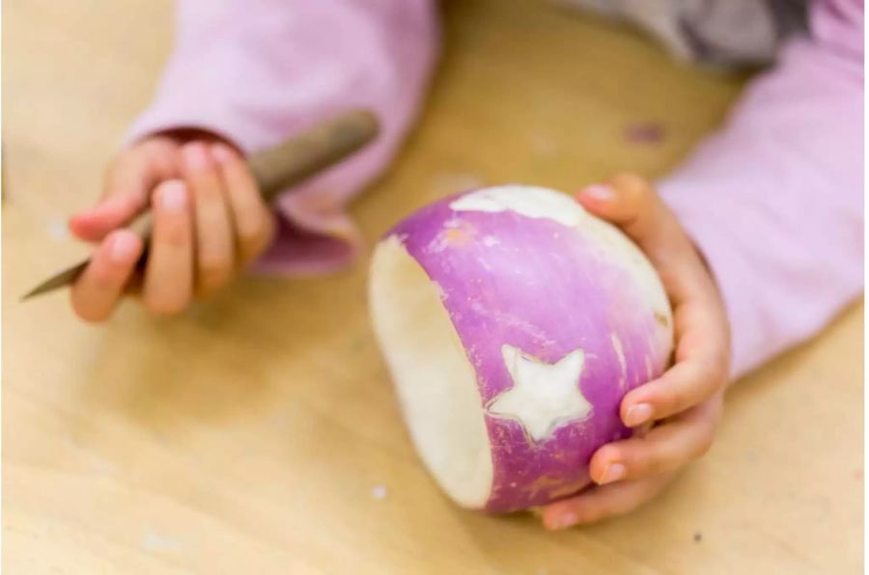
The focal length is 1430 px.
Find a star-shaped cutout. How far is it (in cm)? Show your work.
Location: (542, 392)
Edge pixels: (495, 397), (581, 392)
Size in the image = sqrt((581 - 495)^2 + (397 - 392)^2) = 86 px
True size ≈ 2.4 cm
Distance = focal length * true size / size in the image = 1430 * 2.4 / 86 = 39.9 cm
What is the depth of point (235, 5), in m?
0.539
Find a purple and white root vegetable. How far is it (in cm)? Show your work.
Location: (514, 339)
Edge pixels: (505, 185), (525, 506)
Size in the image = sqrt((525 - 505)^2 + (506 - 185)^2) = 322 px
True size ≈ 9.4 cm
Distance = focal length * true size / size in the image = 1430 * 9.4 / 322 = 41.7 cm
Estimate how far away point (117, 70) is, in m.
0.576
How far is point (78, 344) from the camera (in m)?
0.491
